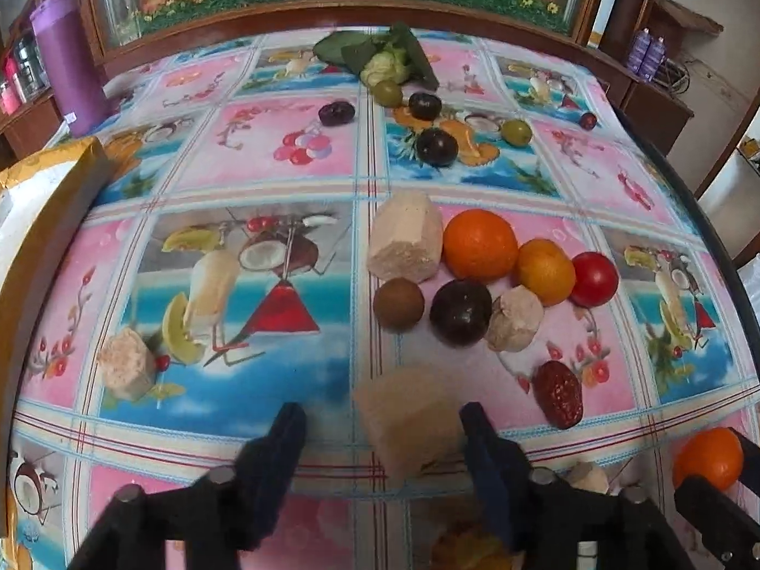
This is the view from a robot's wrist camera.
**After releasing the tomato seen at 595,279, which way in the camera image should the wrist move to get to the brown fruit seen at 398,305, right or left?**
left

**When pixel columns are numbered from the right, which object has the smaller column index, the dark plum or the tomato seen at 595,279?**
the tomato

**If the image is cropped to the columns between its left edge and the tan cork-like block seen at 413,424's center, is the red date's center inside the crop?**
no

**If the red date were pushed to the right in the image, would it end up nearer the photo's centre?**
no

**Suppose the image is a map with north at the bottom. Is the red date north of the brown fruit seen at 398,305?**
yes

